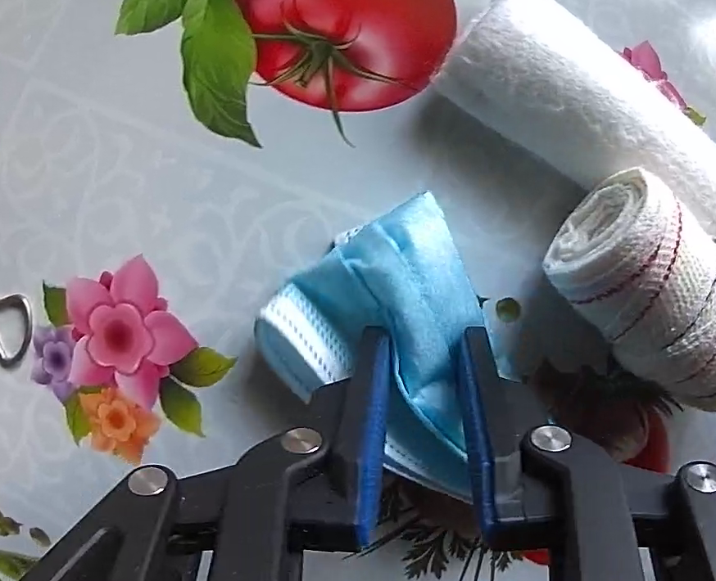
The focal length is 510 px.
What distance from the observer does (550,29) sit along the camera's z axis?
11.7cm

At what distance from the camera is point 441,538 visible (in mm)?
141

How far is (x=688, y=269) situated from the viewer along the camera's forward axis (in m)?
0.102

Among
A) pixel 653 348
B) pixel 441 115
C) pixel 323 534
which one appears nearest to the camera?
pixel 323 534

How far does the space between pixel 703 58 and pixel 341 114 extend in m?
0.148

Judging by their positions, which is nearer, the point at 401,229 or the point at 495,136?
the point at 401,229

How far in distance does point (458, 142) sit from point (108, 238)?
103mm

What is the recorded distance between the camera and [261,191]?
0.131m

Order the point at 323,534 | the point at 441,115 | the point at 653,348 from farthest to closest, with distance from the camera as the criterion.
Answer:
1. the point at 441,115
2. the point at 653,348
3. the point at 323,534

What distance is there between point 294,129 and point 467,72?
0.162 feet

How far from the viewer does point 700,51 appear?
14.9 centimetres

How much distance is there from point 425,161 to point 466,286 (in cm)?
4.0

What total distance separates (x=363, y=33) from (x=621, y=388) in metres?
0.138

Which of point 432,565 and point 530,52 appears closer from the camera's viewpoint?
point 530,52

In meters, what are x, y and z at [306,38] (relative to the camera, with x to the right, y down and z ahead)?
(-0.016, -0.071, 0.131)

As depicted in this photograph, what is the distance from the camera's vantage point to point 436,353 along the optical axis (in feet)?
0.372

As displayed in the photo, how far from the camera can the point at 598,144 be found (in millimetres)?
122

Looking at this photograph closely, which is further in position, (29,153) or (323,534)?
(29,153)

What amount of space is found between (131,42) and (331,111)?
0.212ft

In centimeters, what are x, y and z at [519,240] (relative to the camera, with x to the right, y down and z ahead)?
(4.7, -1.4, 14.0)

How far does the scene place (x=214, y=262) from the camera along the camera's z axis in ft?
0.427

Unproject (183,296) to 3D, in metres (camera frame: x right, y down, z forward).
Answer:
(-0.047, 0.003, 0.130)

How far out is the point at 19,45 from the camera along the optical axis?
0.118 meters
